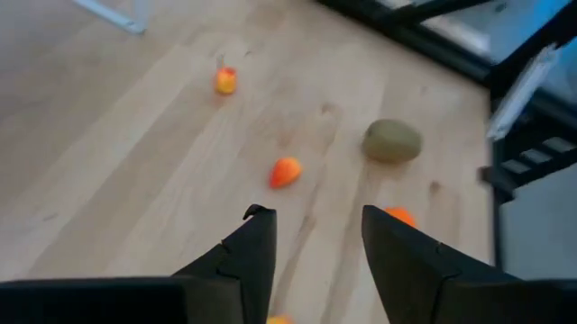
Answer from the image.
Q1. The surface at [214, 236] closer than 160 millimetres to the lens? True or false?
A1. false

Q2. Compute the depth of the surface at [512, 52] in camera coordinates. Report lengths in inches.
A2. 18.8 inches

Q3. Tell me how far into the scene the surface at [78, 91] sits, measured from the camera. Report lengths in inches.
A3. 12.0 inches

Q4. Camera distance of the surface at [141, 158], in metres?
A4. 0.289 metres

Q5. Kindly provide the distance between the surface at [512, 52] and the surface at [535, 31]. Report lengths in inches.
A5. 1.6 inches

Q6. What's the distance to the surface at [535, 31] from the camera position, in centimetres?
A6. 44.4 centimetres

